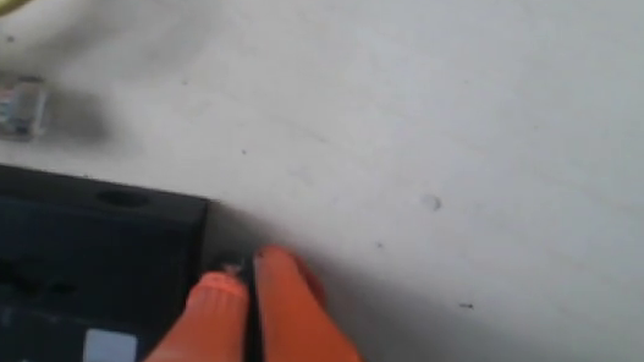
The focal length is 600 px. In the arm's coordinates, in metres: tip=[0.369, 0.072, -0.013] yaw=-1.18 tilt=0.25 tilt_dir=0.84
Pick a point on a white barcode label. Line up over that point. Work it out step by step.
White barcode label: pixel (108, 352)
Going straight down, the gripper lands at: (257, 284)
Gap right in the image ~ -0.023 m
Gap up in the image ~ -0.003 m
Image right, in the arm's axes = (cos(yaw), sin(yaw)) = (cos(-1.18), sin(-1.18)) = (0.381, -0.925)
Image up, in the arm's axes = (-sin(yaw), cos(yaw)) = (0.925, 0.381)
Move = gap right * image right + gap up * image up = -0.023 * (0.381, -0.925) + (-0.003) * (0.925, 0.381) = (-0.012, 0.020) m
Goal = tip + move = (0.369, 0.072) + (-0.012, 0.020) = (0.357, 0.092) m
Length of the move = sqrt((-0.012)**2 + 0.020**2) = 0.023 m
Lined up already (within 0.02 m)? 0.023 >= 0.02, so no
